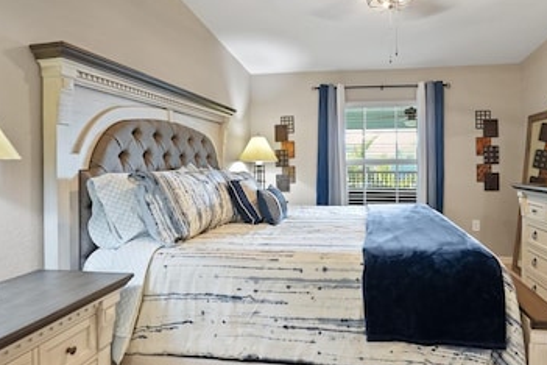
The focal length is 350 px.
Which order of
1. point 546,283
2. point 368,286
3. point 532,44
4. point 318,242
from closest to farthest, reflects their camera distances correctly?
point 368,286, point 318,242, point 546,283, point 532,44

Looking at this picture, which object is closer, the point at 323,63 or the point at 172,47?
the point at 172,47

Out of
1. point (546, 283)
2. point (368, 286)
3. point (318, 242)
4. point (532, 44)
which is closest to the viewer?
point (368, 286)

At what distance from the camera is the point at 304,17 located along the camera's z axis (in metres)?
2.98

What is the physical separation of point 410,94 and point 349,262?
11.3ft

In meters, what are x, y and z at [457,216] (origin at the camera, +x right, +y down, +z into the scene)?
(2.37, 0.42, 4.16)

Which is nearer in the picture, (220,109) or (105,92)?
(105,92)

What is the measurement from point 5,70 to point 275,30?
2.25m

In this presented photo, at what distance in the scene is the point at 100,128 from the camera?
2038 millimetres

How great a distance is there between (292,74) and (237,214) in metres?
2.69

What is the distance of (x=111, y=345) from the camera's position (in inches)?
66.2

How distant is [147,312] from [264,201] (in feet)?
3.48

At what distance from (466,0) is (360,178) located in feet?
8.21

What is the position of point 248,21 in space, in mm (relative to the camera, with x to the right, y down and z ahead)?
(-179, -1438, 3121)

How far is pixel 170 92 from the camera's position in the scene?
2.60m

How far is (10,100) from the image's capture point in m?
1.62

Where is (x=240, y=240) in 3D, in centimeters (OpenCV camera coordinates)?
(-15, 31, 193)

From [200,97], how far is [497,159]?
3559mm

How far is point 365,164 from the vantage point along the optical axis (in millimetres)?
4567

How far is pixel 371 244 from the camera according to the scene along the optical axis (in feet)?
5.53

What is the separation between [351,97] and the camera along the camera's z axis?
4.44 m

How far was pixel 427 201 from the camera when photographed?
4186 millimetres

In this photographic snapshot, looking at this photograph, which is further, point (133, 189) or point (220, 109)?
point (220, 109)
